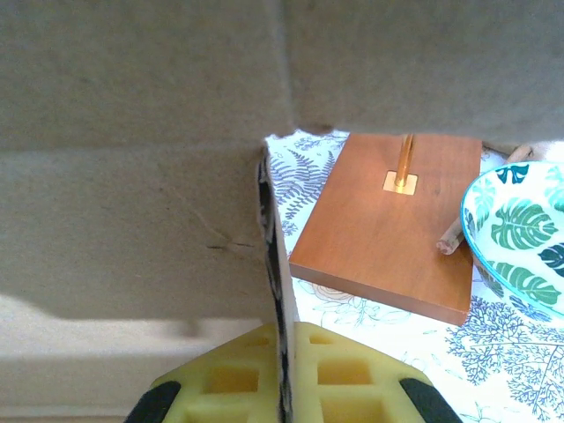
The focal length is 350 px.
Question: how far sideways is the leaf-patterned bowl near (512, 211) from the tool tip
Tell me briefly.
Answer: I'd say 164 mm to the right.

Question: What's the along-axis gap between the gripper tips and the leaf-patterned bowl near (512, 211)? Tell me briefly.
Answer: That'd be 152 mm.

